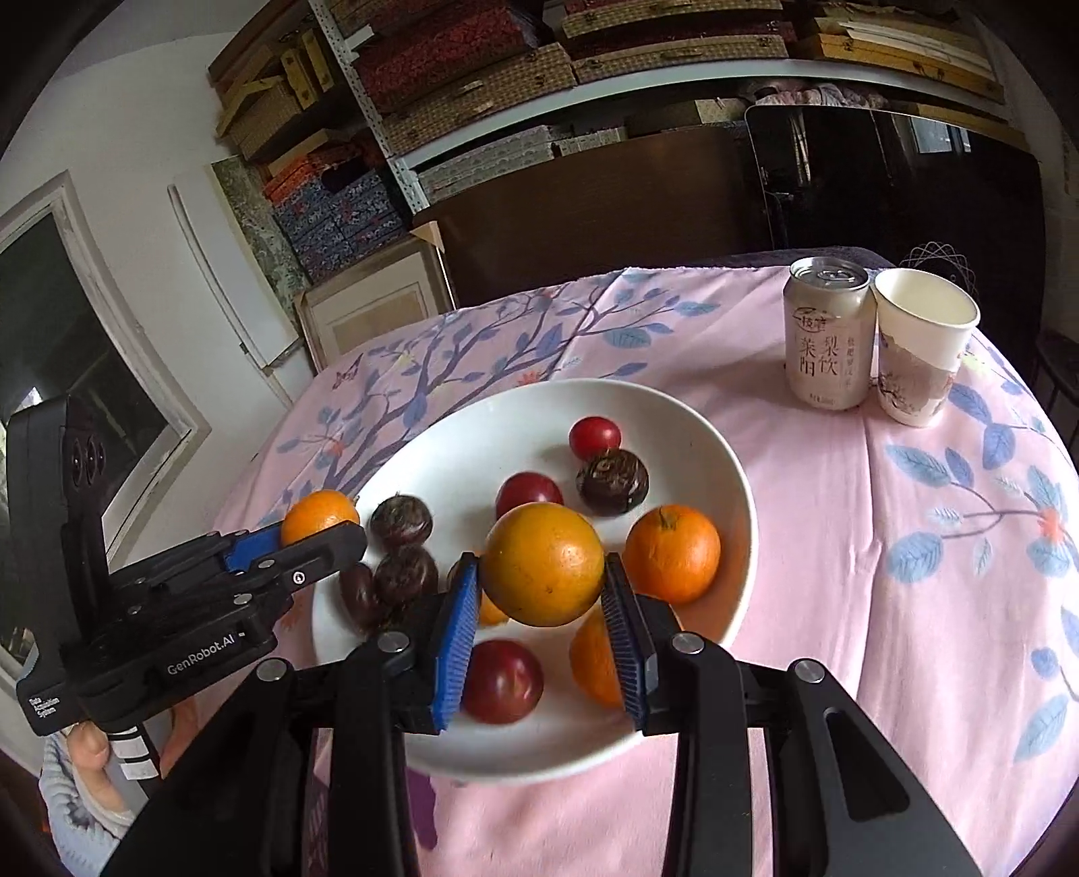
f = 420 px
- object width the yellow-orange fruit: 3 cm
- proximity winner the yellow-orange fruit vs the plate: The yellow-orange fruit
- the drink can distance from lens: 20 cm
